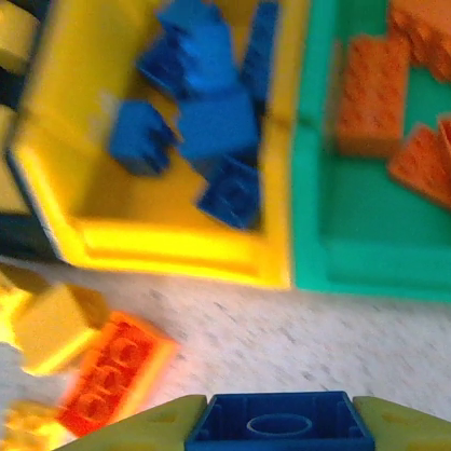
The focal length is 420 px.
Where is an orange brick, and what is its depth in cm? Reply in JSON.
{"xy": [368, 128], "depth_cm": 20.7}
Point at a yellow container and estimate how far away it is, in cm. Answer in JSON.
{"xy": [73, 191], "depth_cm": 20.7}
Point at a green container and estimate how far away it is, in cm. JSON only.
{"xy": [364, 232], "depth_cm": 22.2}
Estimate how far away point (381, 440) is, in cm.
6.9
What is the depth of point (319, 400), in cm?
8.5
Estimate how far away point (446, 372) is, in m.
0.205
